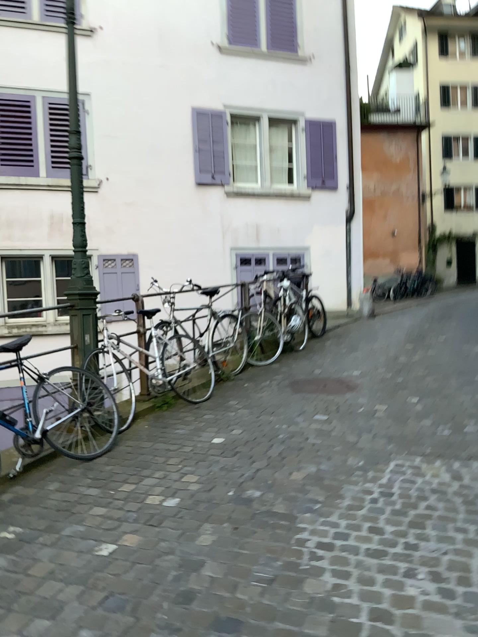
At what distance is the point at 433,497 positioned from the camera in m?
2.79

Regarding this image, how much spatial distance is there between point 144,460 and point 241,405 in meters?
1.35

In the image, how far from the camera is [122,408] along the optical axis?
4.49m

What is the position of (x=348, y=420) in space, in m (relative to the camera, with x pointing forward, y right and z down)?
(4.09, 0.85, 0.84)

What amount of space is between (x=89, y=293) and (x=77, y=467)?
1.33m

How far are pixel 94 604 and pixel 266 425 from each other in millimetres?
2193

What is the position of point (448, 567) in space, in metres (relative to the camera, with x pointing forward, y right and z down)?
(2.18, 0.86, 1.05)

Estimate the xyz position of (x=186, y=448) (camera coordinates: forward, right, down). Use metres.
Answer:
(3.63, -0.35, 0.93)

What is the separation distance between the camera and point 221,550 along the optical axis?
2.36 metres

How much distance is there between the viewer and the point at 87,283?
4.06 m

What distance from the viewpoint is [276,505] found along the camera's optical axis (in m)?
2.77

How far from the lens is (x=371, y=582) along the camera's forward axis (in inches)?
82.8

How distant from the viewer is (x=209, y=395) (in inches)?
195

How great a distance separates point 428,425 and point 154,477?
2.06 metres

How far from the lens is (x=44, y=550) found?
2393 millimetres

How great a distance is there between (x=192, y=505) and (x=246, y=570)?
65cm

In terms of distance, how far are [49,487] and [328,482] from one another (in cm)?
159

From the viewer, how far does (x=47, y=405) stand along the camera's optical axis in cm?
338
